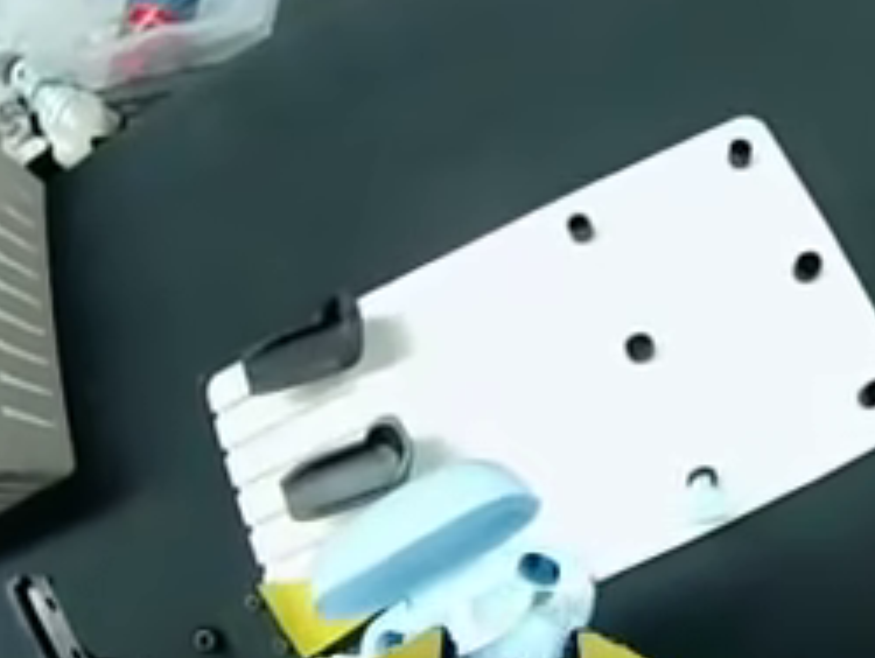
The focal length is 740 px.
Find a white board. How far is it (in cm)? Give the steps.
Position in the image: (659, 327)
Edges: (476, 243), (631, 565)
Size in the image = sqrt((631 - 476)^2 + (565 - 243)^2) = 357 px
True size ≈ 15.7 cm
Depth = focal length * true size / size in the image = 740 * 15.7 / 357 = 32.5 cm
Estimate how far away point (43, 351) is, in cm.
38.0
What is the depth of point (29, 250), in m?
0.396
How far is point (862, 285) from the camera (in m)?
0.300
